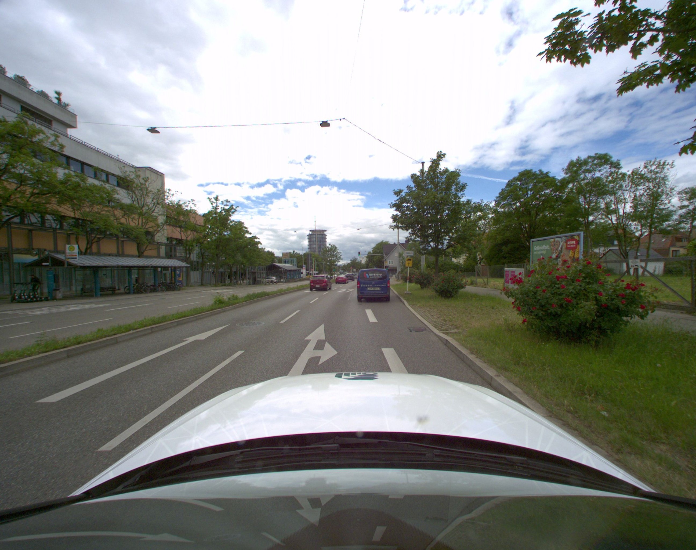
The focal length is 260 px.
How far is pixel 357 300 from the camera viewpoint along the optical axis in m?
15.2

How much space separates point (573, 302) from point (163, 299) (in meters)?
24.9

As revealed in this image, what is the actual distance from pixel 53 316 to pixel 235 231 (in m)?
29.9

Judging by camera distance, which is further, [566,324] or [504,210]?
[504,210]

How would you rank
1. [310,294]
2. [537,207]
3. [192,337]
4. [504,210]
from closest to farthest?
1. [192,337]
2. [310,294]
3. [537,207]
4. [504,210]

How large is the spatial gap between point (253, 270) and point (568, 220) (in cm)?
4703

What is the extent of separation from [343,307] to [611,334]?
897 cm

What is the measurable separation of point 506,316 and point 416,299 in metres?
6.38

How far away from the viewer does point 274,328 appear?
7419 mm

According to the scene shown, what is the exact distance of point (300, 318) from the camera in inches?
355

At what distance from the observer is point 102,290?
23557 mm

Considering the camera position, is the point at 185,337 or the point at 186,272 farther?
the point at 186,272

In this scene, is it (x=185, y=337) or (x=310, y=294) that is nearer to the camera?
(x=185, y=337)

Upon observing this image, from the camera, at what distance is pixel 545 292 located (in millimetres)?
4906

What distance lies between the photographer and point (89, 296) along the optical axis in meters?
22.8

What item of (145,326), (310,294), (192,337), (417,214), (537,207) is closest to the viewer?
(192,337)

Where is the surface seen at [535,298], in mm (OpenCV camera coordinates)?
(3580, 489, 5093)

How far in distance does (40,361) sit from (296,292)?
18.5 meters

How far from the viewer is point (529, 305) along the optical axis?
198 inches

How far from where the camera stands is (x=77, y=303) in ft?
57.6

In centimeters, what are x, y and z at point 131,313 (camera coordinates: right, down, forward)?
(-1007, 177, 1187)

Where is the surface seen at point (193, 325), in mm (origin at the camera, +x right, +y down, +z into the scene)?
(-4774, 1549, 7802)

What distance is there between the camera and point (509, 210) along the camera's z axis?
125ft
